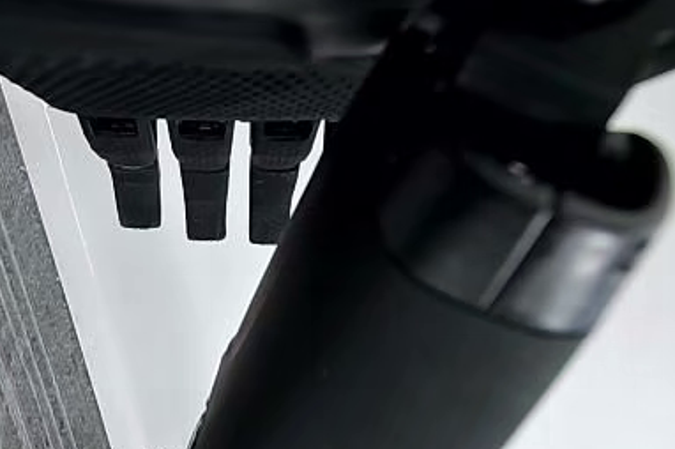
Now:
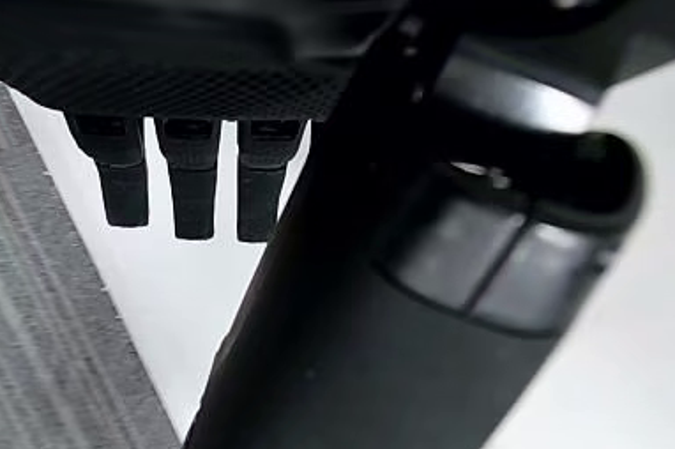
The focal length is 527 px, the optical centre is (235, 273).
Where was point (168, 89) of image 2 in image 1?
on the gripper
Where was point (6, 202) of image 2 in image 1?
out of view
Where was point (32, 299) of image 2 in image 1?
out of view
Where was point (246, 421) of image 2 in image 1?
on the gripper
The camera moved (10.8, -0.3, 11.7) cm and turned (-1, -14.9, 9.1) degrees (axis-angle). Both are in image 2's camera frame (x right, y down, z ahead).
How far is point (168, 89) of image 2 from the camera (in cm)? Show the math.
Match in image 1: it moves with the camera, so can't triangulate
Depth ≈ 7.3 cm
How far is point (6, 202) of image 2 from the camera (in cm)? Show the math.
Match in image 1: out of view, so can't triangulate
Depth ≈ 58.4 cm
